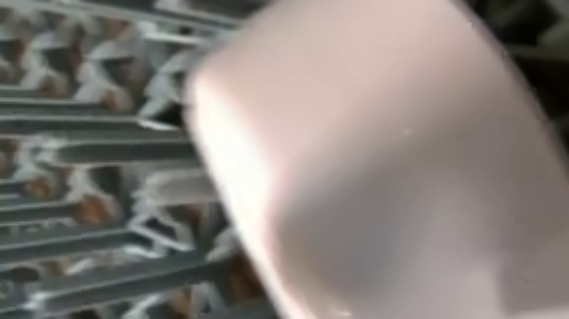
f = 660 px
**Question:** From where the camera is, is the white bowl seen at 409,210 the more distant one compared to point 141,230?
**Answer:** Nope.

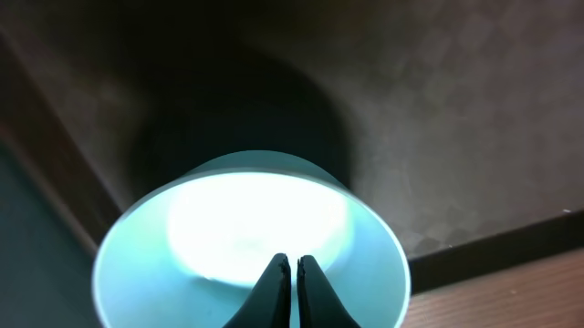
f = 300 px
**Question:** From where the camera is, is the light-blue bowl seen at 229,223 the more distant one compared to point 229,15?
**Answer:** Yep.

